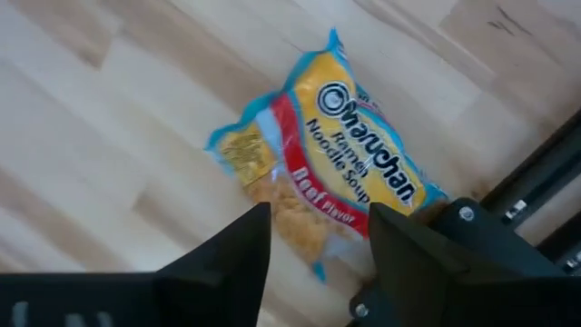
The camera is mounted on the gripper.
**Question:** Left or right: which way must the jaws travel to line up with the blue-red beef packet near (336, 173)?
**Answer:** Right

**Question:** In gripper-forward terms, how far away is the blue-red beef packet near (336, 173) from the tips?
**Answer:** 0.080 m

